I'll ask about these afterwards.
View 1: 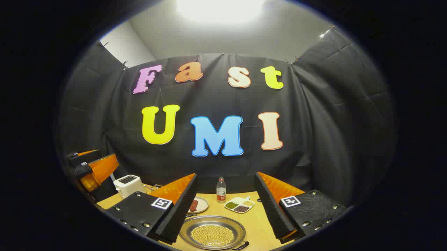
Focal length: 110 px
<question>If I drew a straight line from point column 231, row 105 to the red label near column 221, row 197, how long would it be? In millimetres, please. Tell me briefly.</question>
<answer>I'd say 701 mm.</answer>
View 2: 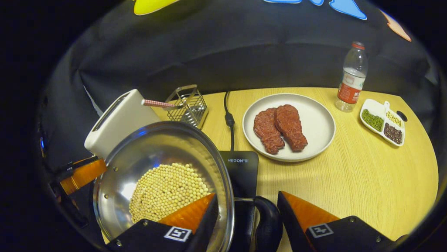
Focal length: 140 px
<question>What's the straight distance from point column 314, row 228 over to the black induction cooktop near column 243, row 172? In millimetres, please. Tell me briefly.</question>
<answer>Best guess: 140 mm.</answer>
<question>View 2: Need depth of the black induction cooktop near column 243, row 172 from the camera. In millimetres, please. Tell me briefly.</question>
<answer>The camera is 188 mm from the black induction cooktop near column 243, row 172.</answer>
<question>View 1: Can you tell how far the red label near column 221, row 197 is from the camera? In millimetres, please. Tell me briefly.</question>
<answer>571 mm.</answer>
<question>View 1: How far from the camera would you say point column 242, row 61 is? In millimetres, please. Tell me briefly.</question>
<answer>826 mm or so.</answer>
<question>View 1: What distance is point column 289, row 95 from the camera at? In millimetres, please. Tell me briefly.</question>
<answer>I'd say 787 mm.</answer>
